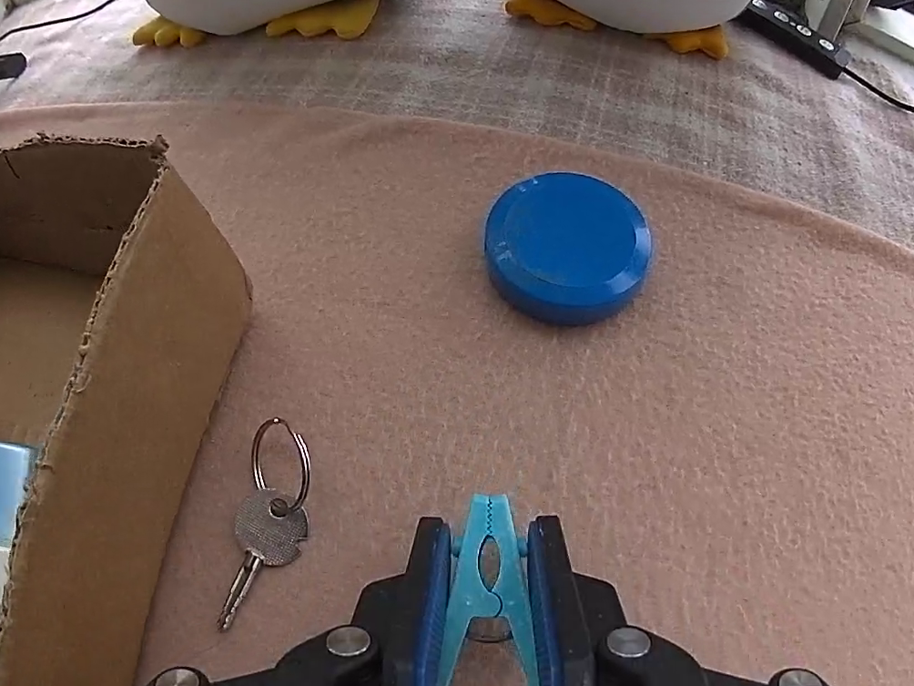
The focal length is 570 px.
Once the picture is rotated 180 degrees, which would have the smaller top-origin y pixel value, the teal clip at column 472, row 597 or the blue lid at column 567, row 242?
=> the teal clip
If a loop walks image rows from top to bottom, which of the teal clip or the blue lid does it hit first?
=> the blue lid
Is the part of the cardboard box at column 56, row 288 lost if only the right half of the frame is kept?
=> yes
